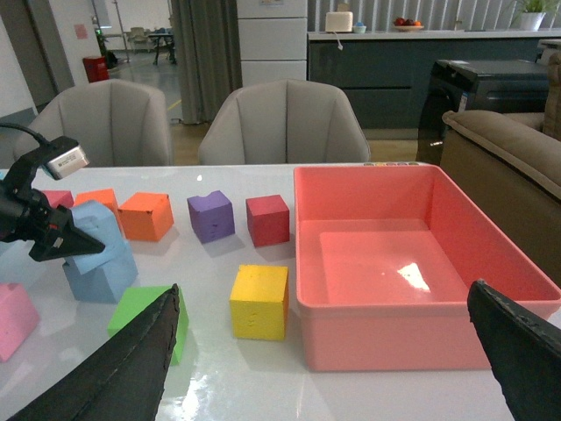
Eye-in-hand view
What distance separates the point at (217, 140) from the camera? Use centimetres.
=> about 96.7 cm
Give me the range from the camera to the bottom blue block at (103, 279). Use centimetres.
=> about 43.9 cm
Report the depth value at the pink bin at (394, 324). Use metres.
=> about 0.322 m
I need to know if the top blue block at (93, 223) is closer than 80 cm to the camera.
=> yes
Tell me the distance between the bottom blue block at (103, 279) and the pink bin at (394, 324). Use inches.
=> about 13.8 in
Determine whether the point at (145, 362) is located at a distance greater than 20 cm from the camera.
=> no
